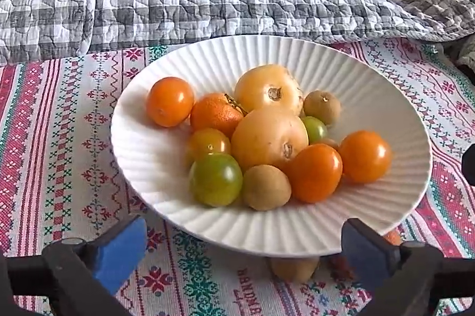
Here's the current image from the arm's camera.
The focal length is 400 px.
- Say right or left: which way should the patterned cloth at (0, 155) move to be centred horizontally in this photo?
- right
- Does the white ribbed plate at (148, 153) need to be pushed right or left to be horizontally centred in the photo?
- right
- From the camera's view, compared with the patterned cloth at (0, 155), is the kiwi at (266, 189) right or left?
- right
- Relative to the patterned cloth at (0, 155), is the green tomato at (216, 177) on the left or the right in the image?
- right
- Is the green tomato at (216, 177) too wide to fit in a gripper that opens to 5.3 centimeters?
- no
